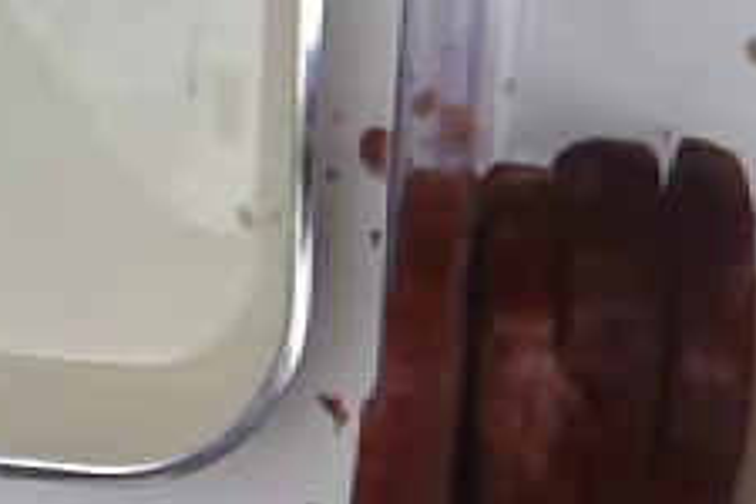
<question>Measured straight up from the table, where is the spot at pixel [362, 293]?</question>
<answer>It's 0.0 inches up.</answer>
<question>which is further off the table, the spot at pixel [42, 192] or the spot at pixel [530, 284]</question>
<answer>The spot at pixel [530, 284] is higher.</answer>
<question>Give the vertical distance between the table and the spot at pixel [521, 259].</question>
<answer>It's 2.0 inches up.</answer>
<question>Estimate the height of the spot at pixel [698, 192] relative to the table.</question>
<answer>It's 1.6 inches up.</answer>
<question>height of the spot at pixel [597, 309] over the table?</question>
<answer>Its height is 2.1 inches.</answer>
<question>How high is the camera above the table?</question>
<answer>It's 9.4 inches up.</answer>
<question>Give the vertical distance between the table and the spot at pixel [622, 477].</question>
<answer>Its height is 2.3 inches.</answer>
